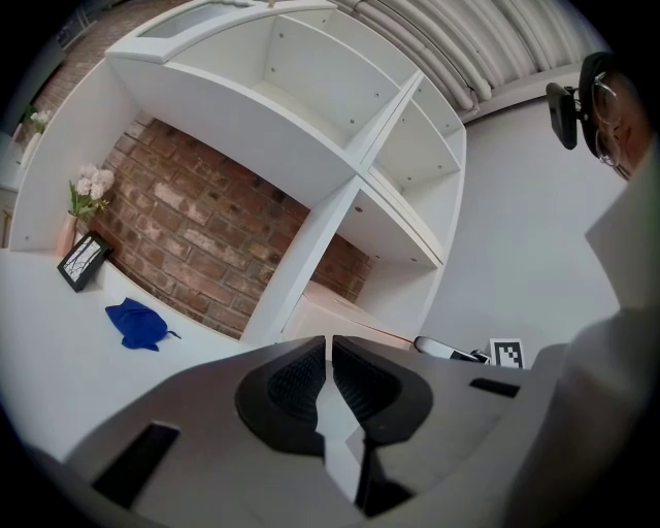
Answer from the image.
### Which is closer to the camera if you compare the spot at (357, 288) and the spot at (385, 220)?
The spot at (385, 220).

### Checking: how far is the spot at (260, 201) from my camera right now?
Approximately 16.8 inches.

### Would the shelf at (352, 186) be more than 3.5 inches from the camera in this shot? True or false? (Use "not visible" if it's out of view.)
True.

